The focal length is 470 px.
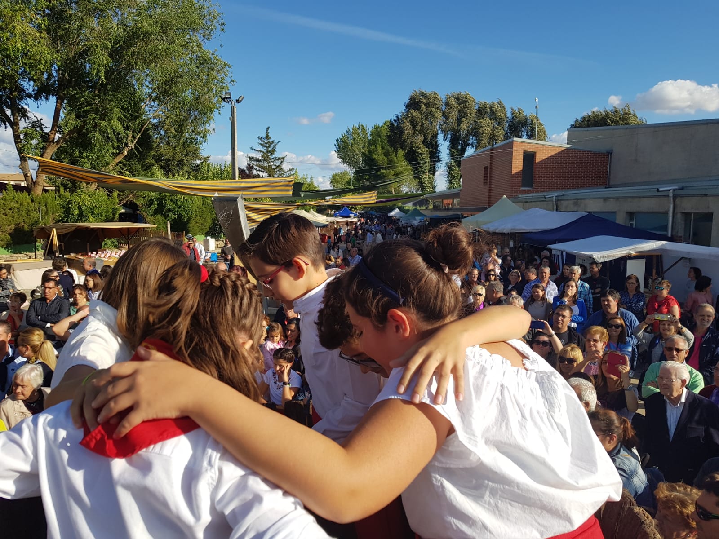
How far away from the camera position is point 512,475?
40.1 inches

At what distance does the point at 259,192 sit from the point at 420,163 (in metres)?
45.7

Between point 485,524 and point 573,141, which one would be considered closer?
point 485,524

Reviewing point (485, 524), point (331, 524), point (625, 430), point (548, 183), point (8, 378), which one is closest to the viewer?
point (485, 524)

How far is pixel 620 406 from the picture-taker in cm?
416

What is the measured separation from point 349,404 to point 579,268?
7.42 meters

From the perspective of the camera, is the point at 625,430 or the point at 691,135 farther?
the point at 691,135

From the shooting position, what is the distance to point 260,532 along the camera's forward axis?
86cm

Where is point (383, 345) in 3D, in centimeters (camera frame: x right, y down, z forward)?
(6, 20, 122)

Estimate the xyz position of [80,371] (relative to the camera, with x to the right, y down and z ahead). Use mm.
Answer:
(-878, 320, 1493)

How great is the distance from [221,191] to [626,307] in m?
6.90

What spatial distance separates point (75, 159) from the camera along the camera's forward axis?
22.4 metres

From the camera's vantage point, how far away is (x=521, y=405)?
1.08 metres

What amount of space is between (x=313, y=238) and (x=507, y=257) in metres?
12.2

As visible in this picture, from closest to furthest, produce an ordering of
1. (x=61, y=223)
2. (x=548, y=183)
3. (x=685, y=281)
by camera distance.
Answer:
(x=685, y=281) → (x=61, y=223) → (x=548, y=183)

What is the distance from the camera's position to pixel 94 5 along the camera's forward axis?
2144 centimetres

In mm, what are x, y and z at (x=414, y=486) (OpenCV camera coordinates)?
(127, 503, 1102)

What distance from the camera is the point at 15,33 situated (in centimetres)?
1864

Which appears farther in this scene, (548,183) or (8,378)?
(548,183)

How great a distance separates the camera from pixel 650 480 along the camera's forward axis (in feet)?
10.9

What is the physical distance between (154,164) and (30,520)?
29.2 m

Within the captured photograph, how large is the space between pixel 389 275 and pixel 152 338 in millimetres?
608

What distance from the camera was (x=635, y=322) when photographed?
6141 millimetres
